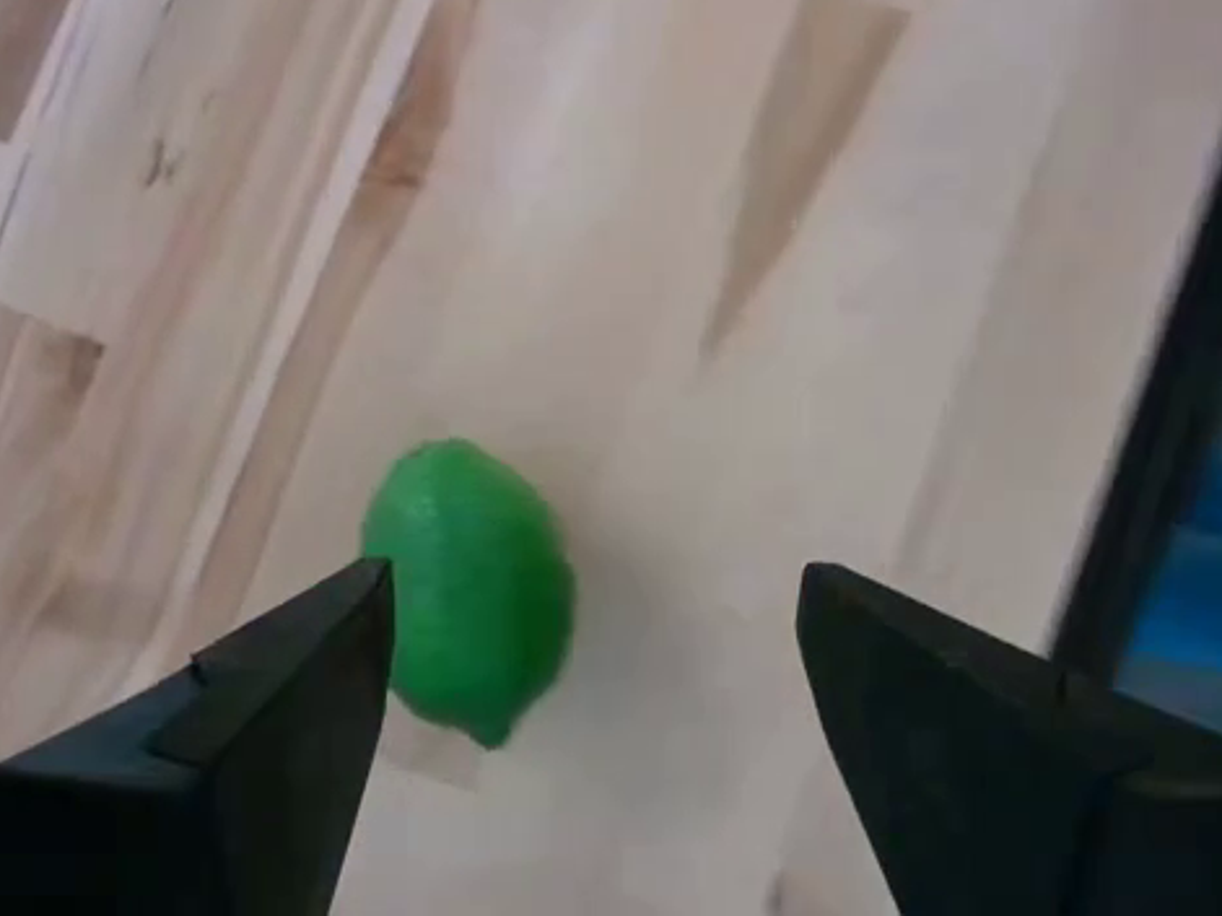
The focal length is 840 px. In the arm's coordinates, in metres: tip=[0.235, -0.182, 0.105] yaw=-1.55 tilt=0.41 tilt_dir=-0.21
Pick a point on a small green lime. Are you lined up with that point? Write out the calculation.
Small green lime: at (468, 592)
Spot straight below the gripper: (553, 561)
Error right in the picture ≈ -0.018 m
Error up in the picture ≈ -0.006 m
Picture right, in the arm's axes = (cos(yaw), sin(yaw)) = (cos(-1.55), sin(-1.55)) = (0.021, -1.000)
Picture up, in the arm's axes = (-sin(yaw), cos(yaw)) = (1.000, 0.021)
Move = error right × picture right + error up × picture up = -0.018 × (0.021, -1.000) + (-0.006) × (1.000, 0.021) = (-0.006, 0.018) m
New position = tip + move = (0.235, -0.182) + (-0.006, 0.018) = (0.229, -0.164) m
Length of the move = √((-0.006)² + 0.018²) = 0.019 m
Lined up (within 0.02 m)? 0.019 < 0.02, so yes
